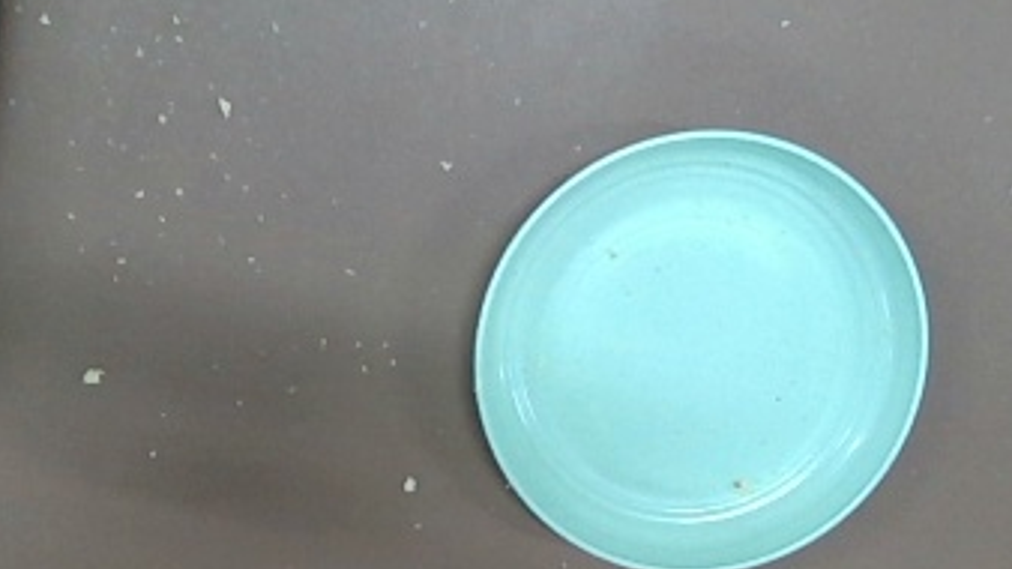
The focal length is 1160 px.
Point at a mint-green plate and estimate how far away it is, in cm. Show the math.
Location: (705, 321)
Endpoints: (477, 353), (926, 353)
Apparent span = 926 − 477 = 449 px
True span ≈ 19.7 cm
Distance = focal length × true span / apparent span = 1160 × 19.7 / 449 = 50.9 cm
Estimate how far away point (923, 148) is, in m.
0.508
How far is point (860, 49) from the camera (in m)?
0.498
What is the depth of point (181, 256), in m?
0.512
